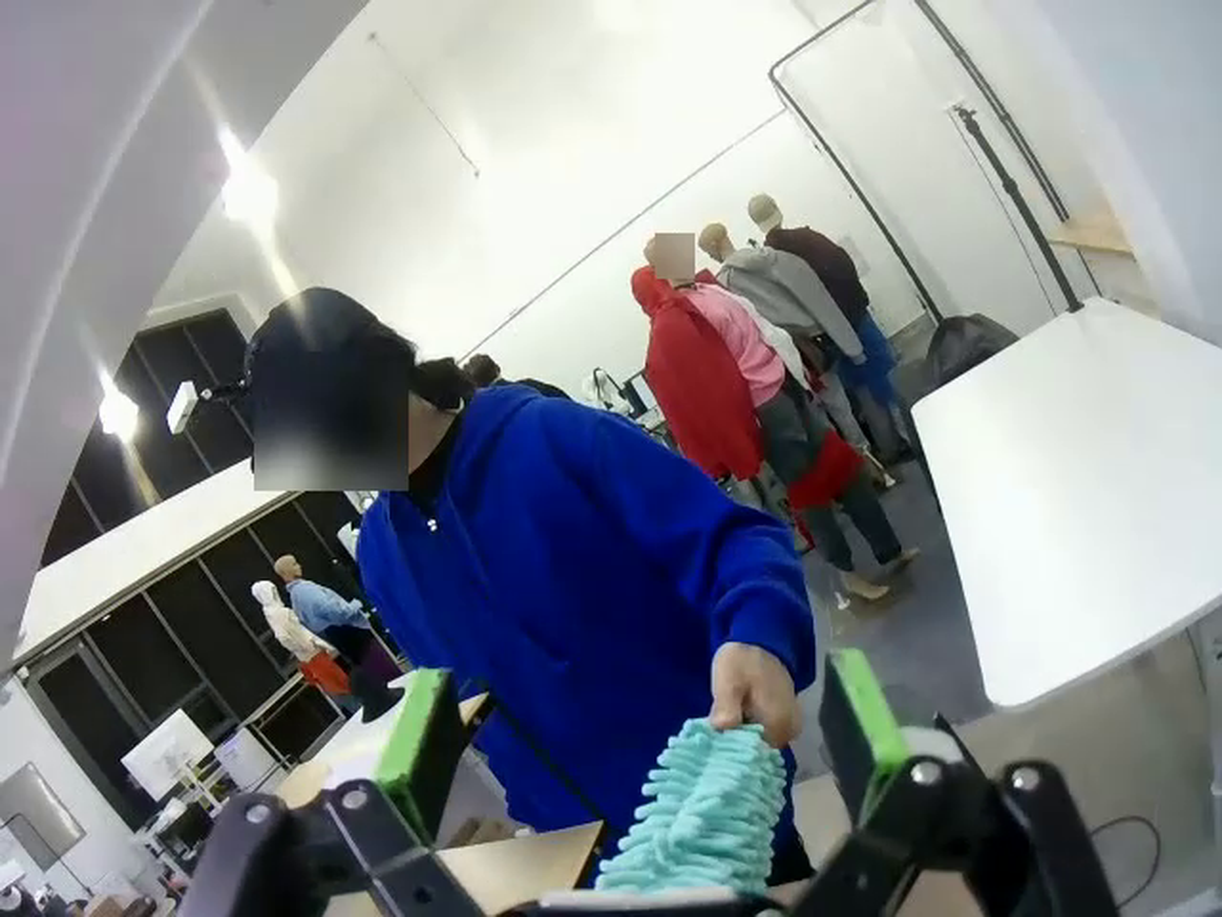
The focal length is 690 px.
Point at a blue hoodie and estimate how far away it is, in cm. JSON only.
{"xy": [579, 577], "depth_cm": 72.4}
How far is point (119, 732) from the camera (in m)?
5.376
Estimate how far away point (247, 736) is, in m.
4.869
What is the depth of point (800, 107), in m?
3.095
